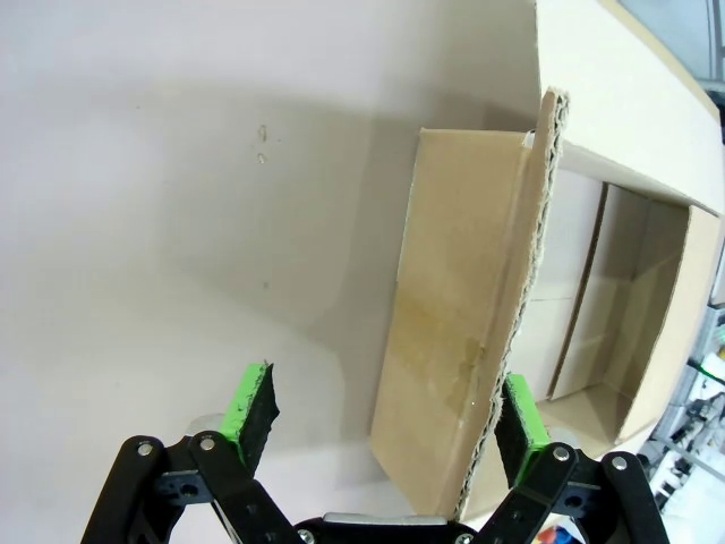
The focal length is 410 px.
Judging by depth only, is point [129, 170] nearer to the viewer than point [425, 133]? Reply YES or NO.
Answer:
YES.
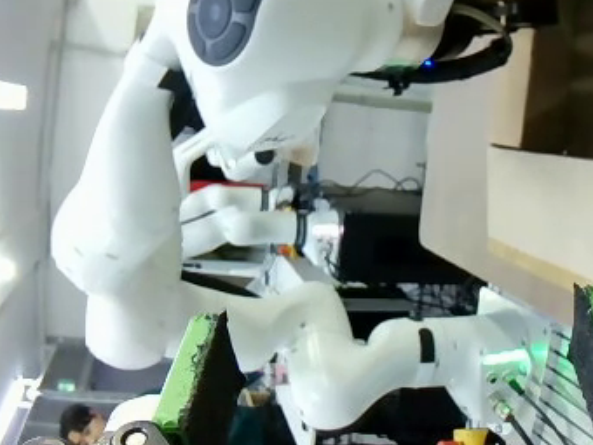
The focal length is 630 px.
Judging by depth only, is point [201, 39] nearer to the viewer than point [100, 67]? Reply YES or NO.
Answer:
YES.
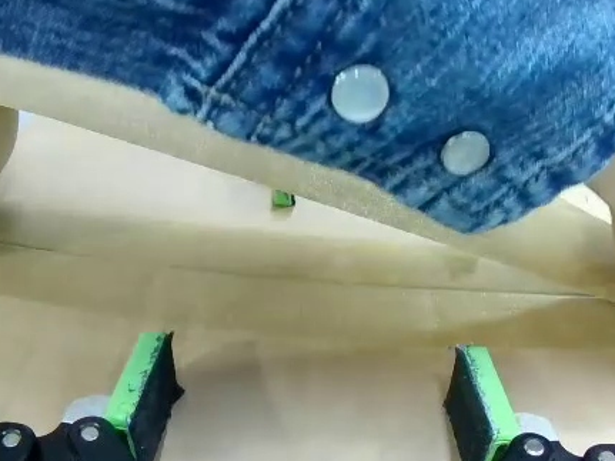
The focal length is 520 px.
Judging by depth only, is point [99, 443] nearer to the viewer than point [44, 150]? Reply YES or NO.
Answer:
YES.
